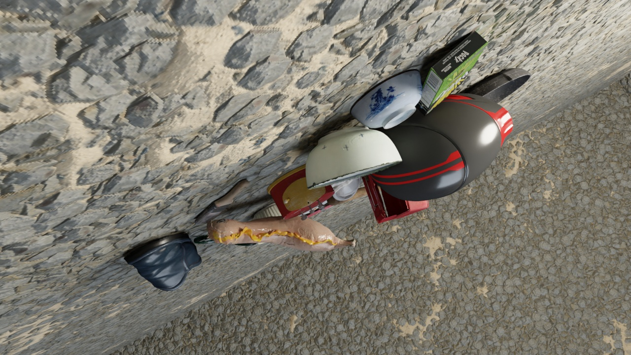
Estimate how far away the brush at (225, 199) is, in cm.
75.9
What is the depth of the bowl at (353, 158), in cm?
71.2
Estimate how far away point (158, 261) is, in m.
0.83
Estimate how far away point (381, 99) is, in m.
0.64
